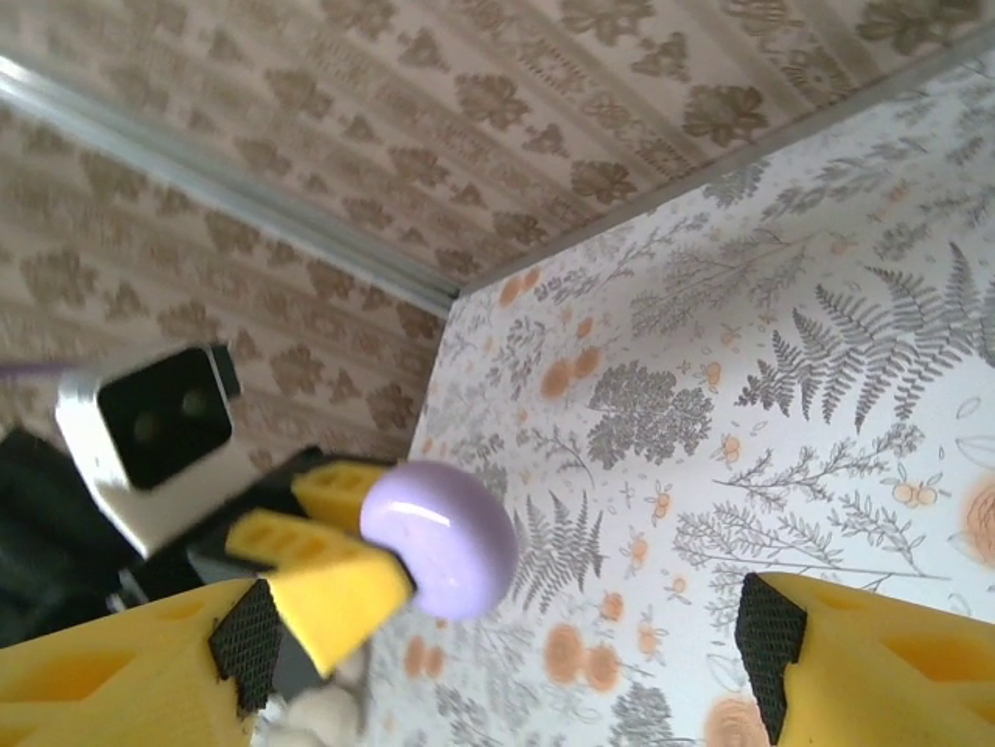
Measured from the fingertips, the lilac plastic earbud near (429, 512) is 6.9 centimeters away.
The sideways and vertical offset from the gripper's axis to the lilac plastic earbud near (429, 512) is 2.0 centimeters left and 2.9 centimeters down.
